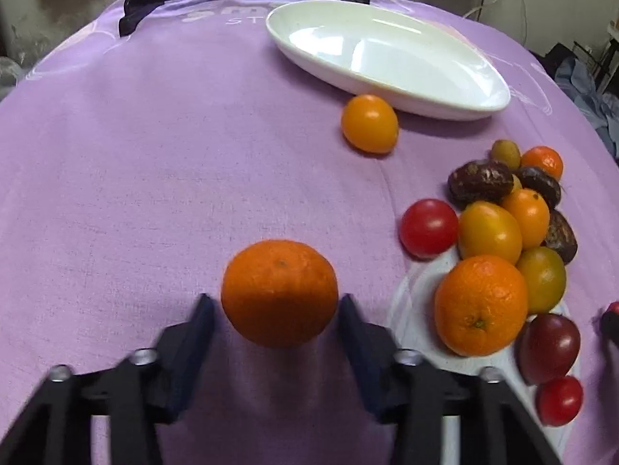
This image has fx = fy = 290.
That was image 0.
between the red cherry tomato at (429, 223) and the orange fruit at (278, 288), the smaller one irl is the red cherry tomato.
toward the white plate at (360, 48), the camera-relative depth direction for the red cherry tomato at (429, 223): farther
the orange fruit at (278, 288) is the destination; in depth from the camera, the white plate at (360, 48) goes closer
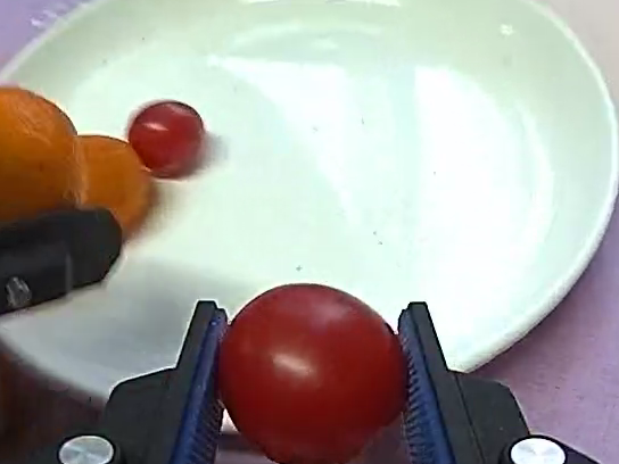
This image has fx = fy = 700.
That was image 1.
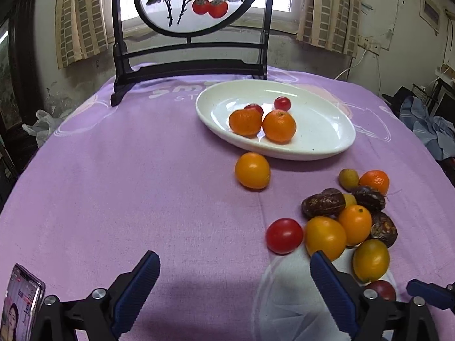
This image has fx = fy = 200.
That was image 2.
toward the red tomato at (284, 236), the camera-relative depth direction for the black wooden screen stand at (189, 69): closer
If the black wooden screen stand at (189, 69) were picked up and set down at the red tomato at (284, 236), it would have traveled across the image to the right.
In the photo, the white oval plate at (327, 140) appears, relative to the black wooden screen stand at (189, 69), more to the right.
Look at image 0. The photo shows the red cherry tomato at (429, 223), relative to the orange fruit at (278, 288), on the right.
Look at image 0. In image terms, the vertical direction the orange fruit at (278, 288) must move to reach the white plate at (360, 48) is up.
